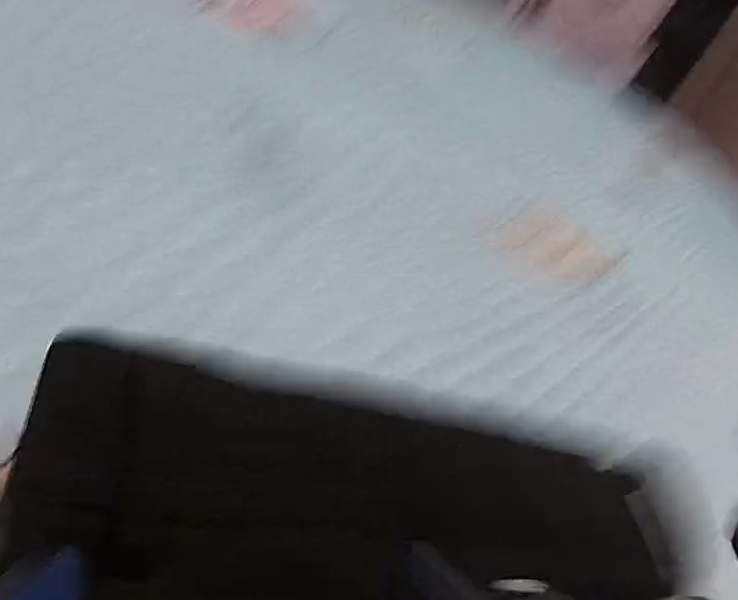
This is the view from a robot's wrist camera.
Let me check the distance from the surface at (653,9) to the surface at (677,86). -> 44.8 inches
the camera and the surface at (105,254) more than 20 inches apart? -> No
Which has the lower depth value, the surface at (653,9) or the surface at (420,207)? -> The surface at (420,207)
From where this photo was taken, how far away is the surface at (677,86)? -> 133.7 inches
